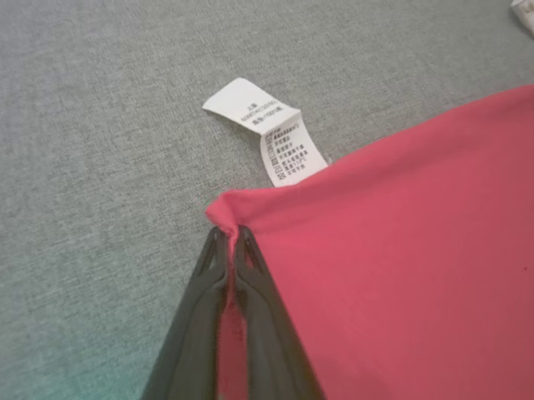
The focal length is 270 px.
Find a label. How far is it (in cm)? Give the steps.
Pixel: (243, 103)
Edge pixels: (228, 84), (312, 174)
Size in the image = √((312 - 228)² + (174 - 84)²) = 123 px
Physical size ≈ 5.4 cm
Depth = focal length × physical size / size in the image = 270 × 5.4 / 123 = 11.9 cm
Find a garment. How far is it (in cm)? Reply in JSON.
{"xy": [421, 243], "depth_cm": 11.1}
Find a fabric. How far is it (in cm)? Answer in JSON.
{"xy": [58, 161], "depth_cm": 10.1}
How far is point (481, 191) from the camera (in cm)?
12.0
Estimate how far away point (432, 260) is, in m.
0.110
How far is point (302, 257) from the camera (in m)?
0.104
